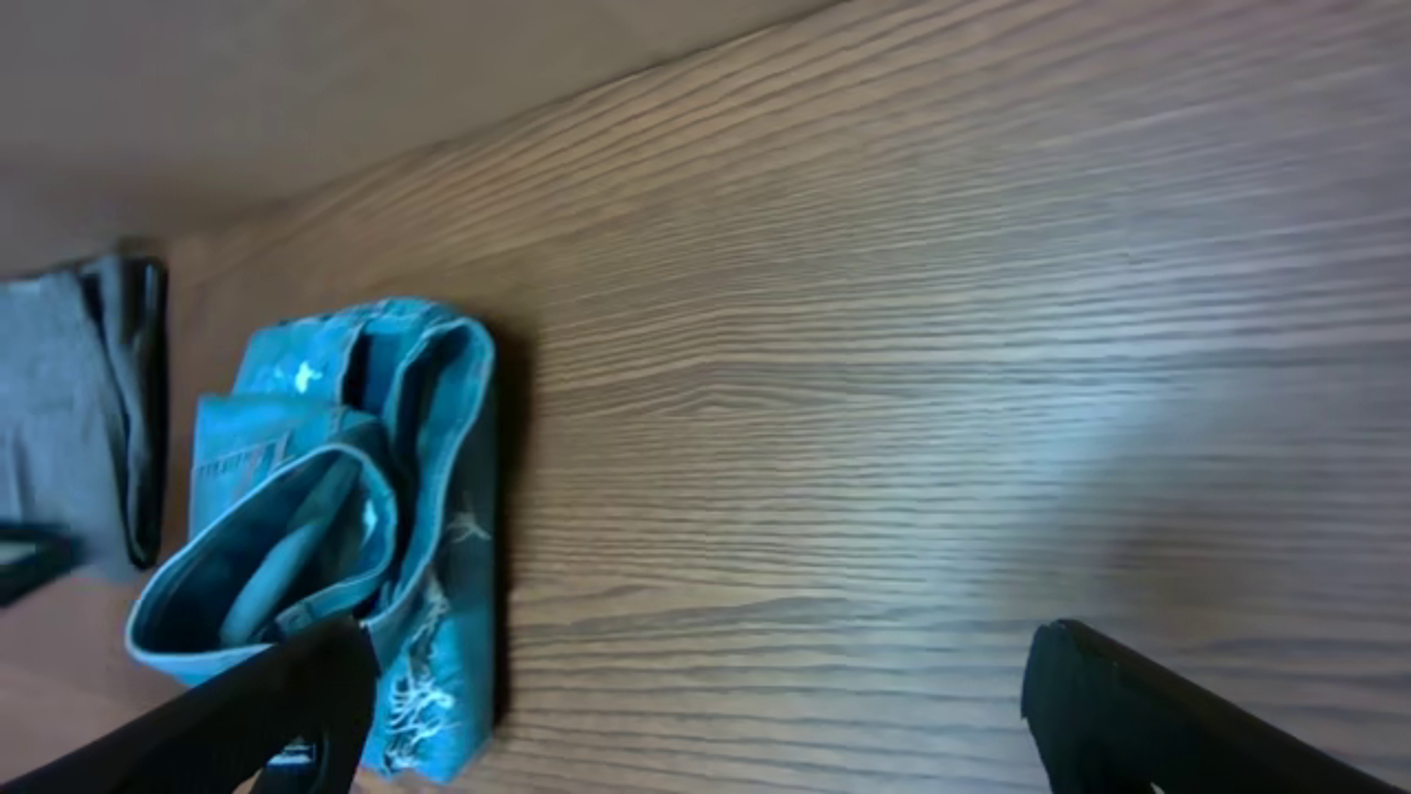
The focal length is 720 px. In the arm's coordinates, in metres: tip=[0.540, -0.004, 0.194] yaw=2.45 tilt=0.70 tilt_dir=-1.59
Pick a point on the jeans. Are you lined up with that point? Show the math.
Jeans: pixel (345, 442)
Where the gripper would land, going straight down: (949, 534)
Offset right in the image: about -0.264 m
Offset up in the image: about 0.037 m
Image right, in the arm's axes = (cos(yaw), sin(yaw)) = (cos(2.45), sin(2.45)) = (-0.770, 0.638)
Image up, in the arm's axes = (-sin(yaw), cos(yaw)) = (-0.638, -0.770)
Move = offset right * image right + offset up * image up = -0.264 * (-0.770, 0.638) + 0.037 * (-0.638, -0.770) = (0.180, -0.197) m
Goal = tip + move = (0.540, -0.004) + (0.180, -0.197) = (0.720, -0.201) m
Length of the move = sqrt(0.180^2 + (-0.197)^2) = 0.267 m
Lined up (within 0.02 m)? 0.267 >= 0.02, so no
